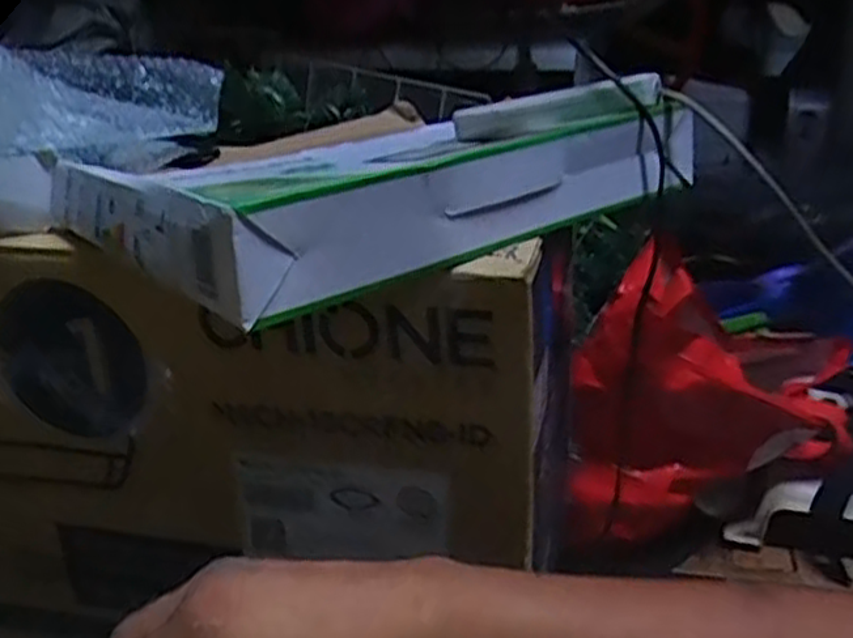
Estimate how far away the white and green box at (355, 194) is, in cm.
58.7
